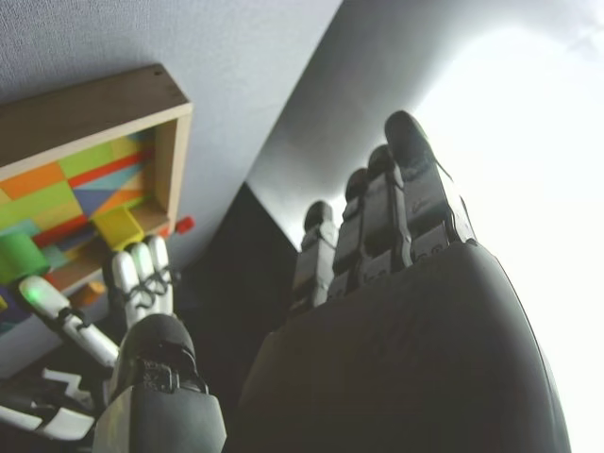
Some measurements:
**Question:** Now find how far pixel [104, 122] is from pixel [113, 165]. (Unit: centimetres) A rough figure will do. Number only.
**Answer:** 8

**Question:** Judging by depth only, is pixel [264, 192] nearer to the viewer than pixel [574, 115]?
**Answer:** no

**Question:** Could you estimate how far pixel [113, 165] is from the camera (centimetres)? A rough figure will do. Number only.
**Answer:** 21

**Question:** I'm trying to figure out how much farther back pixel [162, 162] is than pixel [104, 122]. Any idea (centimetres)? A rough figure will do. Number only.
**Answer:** 8

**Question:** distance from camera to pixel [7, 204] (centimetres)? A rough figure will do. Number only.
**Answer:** 17

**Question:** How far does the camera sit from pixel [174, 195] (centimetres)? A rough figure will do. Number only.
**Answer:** 26

